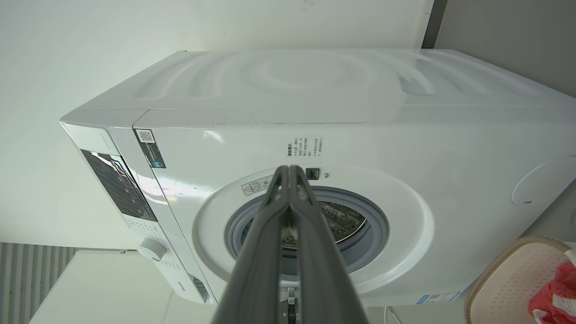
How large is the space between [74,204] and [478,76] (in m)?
1.794

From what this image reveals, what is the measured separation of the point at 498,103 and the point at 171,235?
1.992 feet

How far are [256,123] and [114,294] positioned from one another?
148.6 cm

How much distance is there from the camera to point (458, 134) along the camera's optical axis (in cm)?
29.2

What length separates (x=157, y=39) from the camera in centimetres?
73.8

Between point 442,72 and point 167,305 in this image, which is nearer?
point 442,72

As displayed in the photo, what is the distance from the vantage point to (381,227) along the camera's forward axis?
438 millimetres

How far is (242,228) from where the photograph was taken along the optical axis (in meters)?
0.437

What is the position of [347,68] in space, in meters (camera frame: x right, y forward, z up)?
(0.138, 0.502, 0.204)

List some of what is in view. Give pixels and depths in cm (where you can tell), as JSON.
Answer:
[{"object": "clothes", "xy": [555, 292]}, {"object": "basket", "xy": [508, 279], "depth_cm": 39.1}]

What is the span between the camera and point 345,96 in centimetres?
35.6

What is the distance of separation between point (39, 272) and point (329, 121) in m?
2.031

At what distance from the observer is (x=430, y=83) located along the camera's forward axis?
1.347 feet

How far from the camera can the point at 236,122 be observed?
11.33 inches

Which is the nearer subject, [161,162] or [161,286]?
[161,162]

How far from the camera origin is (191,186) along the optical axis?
34.7cm

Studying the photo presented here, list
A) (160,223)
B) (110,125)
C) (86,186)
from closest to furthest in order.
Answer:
(110,125), (160,223), (86,186)

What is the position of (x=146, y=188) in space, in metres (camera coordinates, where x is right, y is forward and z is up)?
(-0.223, 0.354, -0.049)
